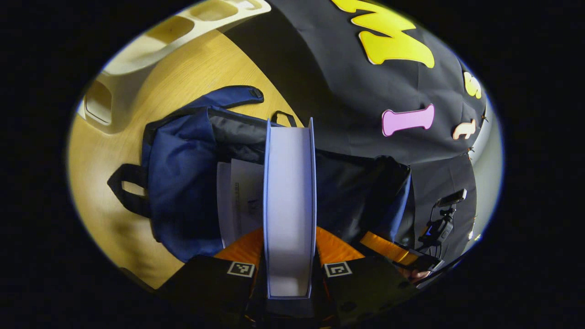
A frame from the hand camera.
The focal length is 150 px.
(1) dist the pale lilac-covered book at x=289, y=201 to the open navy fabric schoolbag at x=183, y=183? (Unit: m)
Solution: 0.128 m
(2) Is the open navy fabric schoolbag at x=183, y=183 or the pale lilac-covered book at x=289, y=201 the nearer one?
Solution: the pale lilac-covered book
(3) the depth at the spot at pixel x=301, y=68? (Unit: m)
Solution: 0.329 m
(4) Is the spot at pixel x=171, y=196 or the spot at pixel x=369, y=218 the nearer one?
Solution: the spot at pixel x=171, y=196
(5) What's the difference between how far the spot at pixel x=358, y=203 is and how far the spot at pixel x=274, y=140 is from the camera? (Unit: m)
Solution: 0.071 m
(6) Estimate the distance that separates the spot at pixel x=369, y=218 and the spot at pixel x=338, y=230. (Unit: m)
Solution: 0.050 m
